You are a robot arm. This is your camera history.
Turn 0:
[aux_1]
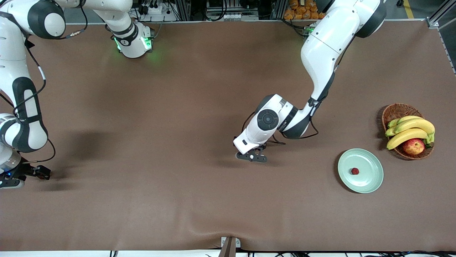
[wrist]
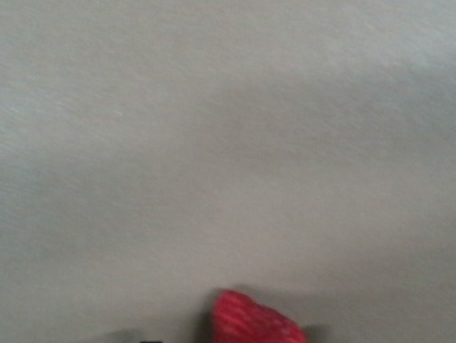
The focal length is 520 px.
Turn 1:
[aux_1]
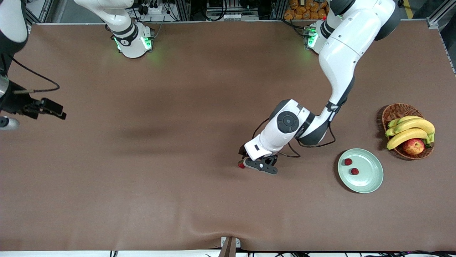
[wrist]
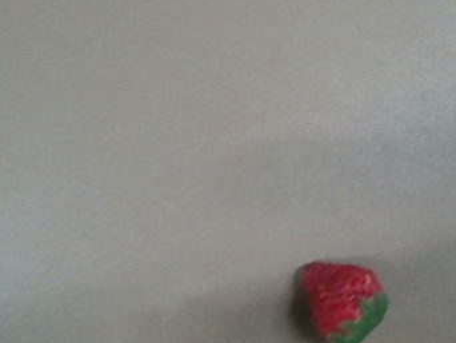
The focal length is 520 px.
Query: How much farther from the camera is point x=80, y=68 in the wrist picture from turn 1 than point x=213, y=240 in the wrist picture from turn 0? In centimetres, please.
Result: 5.7 cm
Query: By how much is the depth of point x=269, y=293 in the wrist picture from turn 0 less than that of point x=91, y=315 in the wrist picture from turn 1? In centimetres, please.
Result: 4.6 cm
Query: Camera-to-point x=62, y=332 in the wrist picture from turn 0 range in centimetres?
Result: 16.9 cm
